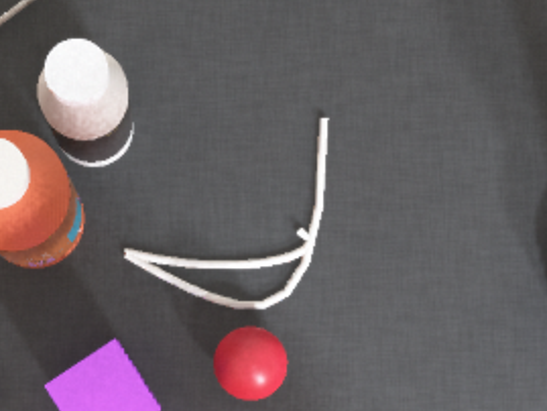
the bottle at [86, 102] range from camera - 573 millimetres.
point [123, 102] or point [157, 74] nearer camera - Point [123, 102].
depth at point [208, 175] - 706 millimetres.
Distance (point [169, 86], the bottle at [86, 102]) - 142 millimetres.
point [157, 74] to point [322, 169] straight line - 111 millimetres.
